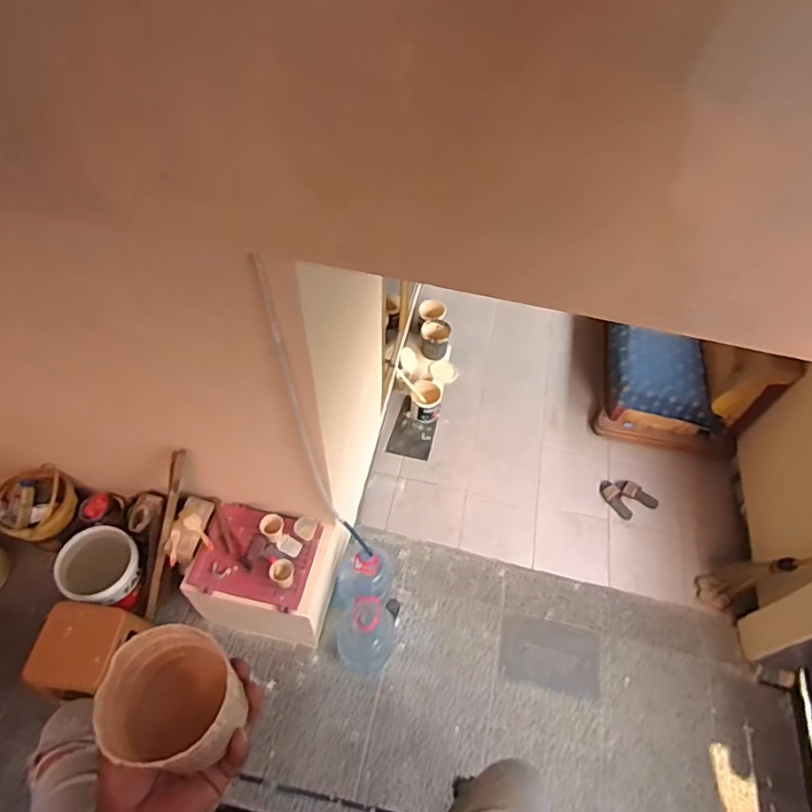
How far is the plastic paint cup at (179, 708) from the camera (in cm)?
42.5
